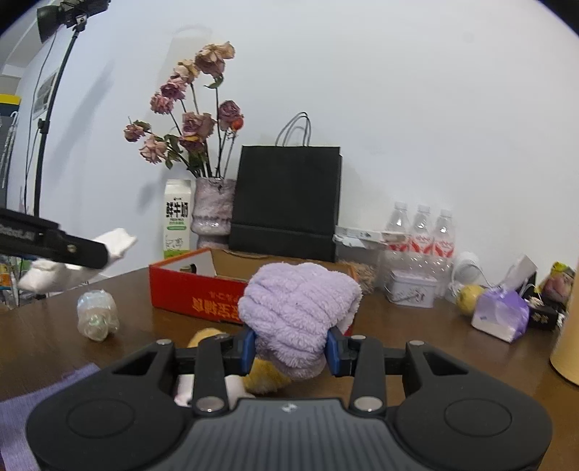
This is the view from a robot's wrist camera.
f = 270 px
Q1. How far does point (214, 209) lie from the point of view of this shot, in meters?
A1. 0.658 m

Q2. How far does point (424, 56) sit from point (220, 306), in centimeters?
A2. 85.4 cm

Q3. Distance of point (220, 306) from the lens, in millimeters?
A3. 386 mm

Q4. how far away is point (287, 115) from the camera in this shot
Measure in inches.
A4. 27.3 in

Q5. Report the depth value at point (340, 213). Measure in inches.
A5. 27.7 in

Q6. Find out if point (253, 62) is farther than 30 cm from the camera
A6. Yes

